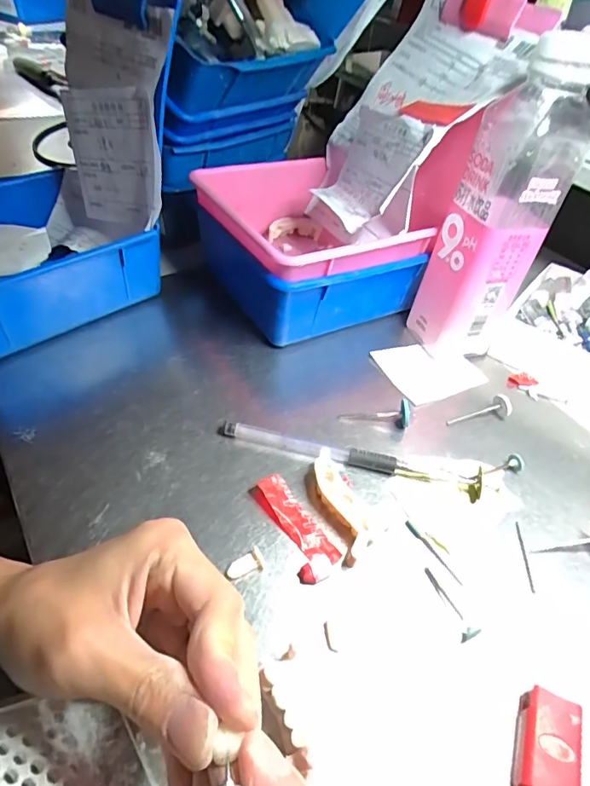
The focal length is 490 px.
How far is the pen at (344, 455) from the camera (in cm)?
31.5
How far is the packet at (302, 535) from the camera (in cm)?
27.7
